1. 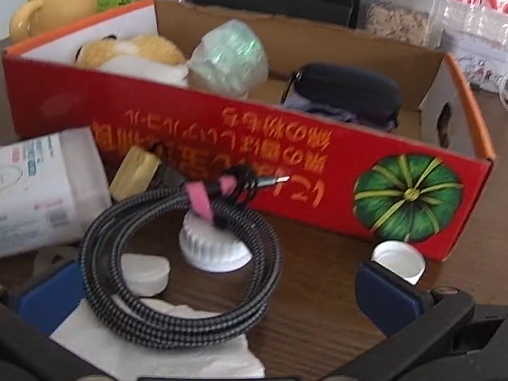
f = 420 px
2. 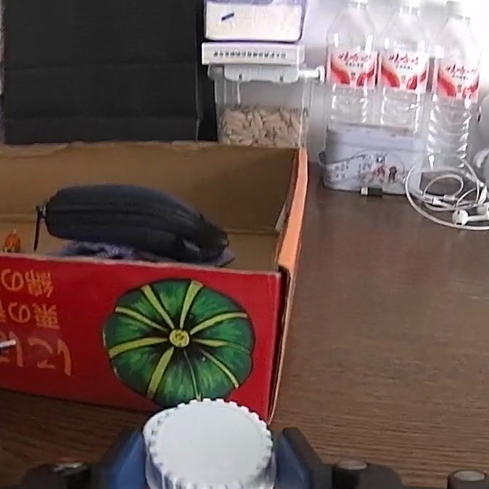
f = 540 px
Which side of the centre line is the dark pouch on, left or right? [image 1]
right
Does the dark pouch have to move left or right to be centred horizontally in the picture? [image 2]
right
